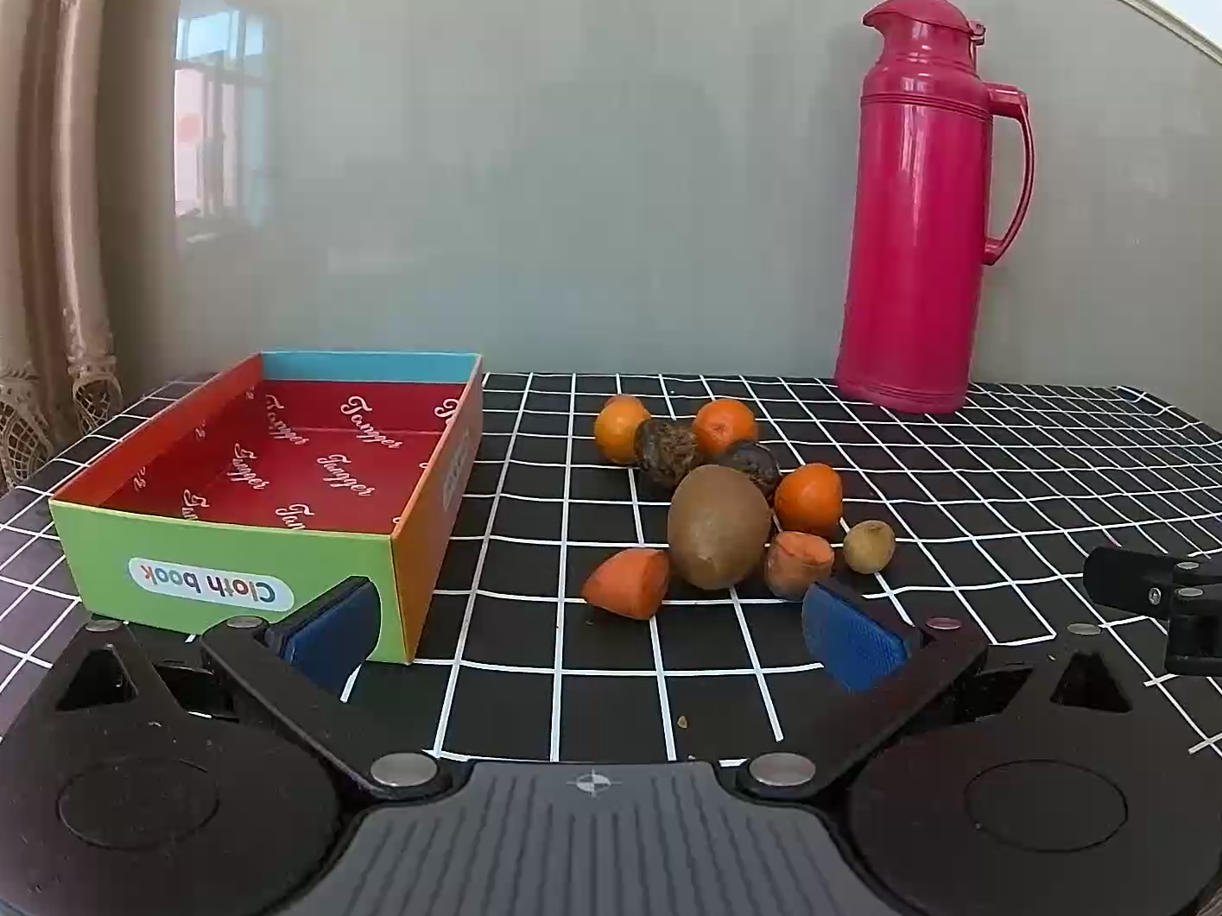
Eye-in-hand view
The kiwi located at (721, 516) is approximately 4.6 centimetres in width.
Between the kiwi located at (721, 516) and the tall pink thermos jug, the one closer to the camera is the kiwi.
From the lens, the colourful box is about 37.1 centimetres away.
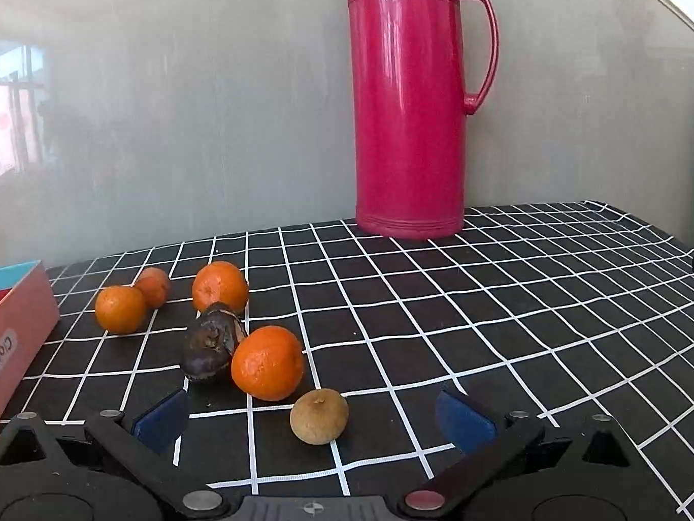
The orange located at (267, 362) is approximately 3.7 centimetres in width.
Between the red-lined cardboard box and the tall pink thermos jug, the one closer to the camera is the red-lined cardboard box.
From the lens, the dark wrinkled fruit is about 21.4 centimetres away.
